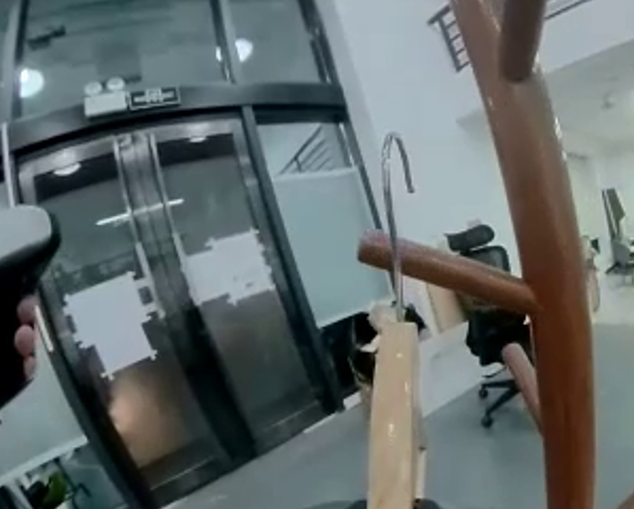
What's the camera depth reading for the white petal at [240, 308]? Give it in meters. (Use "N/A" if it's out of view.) N/A
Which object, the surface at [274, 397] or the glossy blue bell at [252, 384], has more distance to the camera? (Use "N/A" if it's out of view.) N/A
